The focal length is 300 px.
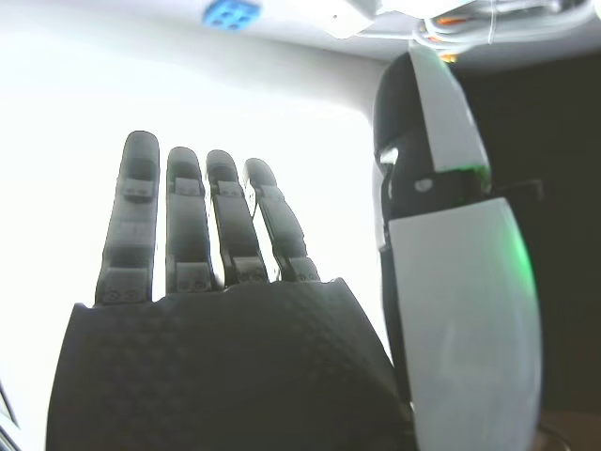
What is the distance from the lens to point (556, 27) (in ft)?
0.971

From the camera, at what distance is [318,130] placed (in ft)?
1.435

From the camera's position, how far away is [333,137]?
452 millimetres

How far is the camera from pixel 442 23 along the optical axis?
12.17 inches
